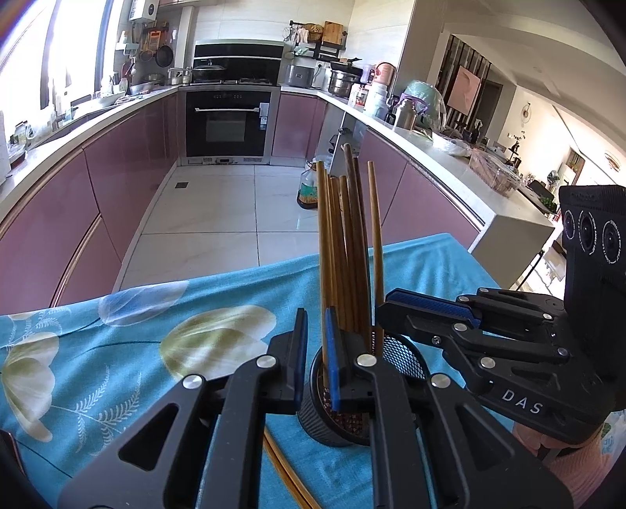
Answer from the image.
the depth at the point at 198,156? 1.95 m.
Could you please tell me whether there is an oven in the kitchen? Yes, there is an oven built in below the stovetop.
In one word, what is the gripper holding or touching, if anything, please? Chopsticks
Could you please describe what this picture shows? A black gripper reaches over a blue floral cloth towards a mesh cup of chopsticks, with a kitchen of purple cabinets and pale countertops in the background.
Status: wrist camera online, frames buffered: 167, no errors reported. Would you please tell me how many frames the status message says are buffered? The status message says 167 frames are buffered.
So how far is the point at 297,334 from the point near 307,192? 1.64 m.
